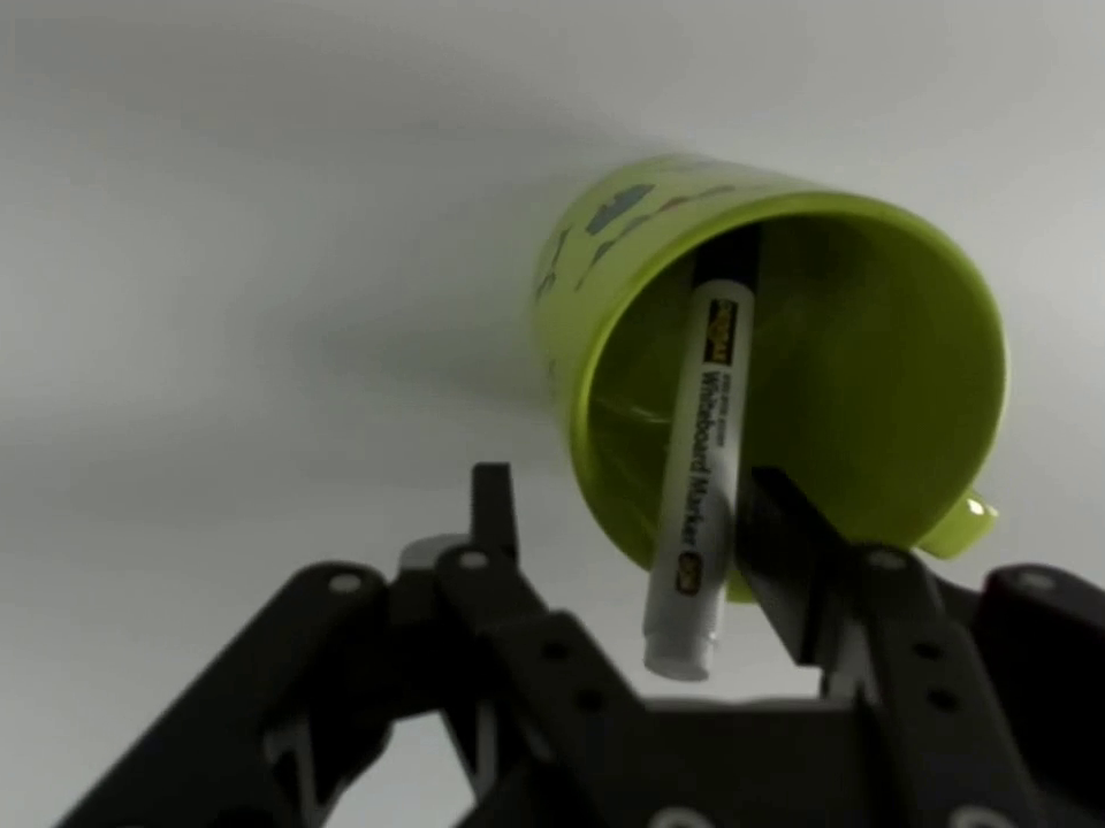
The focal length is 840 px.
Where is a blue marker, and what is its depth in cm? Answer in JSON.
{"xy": [703, 460], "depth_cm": 17.4}
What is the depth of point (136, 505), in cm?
26.9
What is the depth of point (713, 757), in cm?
8.8
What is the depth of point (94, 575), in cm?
27.8
